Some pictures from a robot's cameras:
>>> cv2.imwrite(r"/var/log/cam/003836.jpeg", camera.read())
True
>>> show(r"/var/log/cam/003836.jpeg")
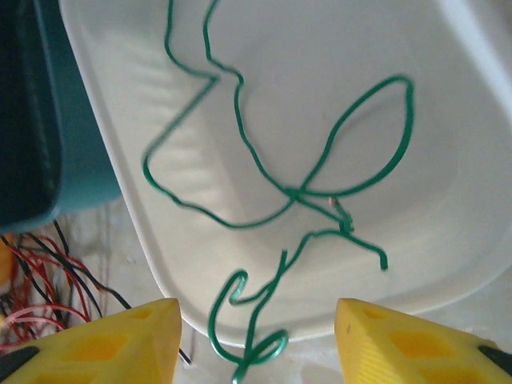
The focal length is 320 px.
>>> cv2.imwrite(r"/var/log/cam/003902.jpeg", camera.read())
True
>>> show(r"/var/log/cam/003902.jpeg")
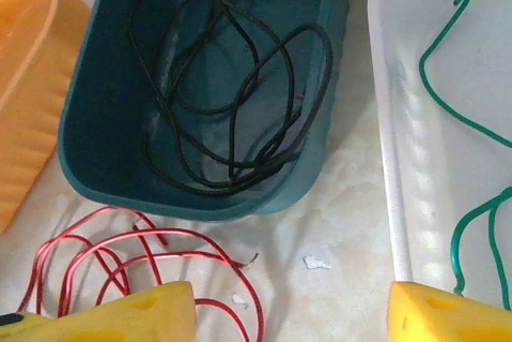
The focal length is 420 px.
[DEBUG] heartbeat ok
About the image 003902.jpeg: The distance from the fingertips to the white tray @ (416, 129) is 159 mm.
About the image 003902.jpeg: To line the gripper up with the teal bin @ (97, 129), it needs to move 122 mm left.
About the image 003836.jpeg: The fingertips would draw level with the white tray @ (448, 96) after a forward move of 76 mm.
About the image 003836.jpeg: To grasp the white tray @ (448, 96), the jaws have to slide right.
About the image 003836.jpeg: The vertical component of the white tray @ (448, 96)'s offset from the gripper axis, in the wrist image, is 52 mm up.
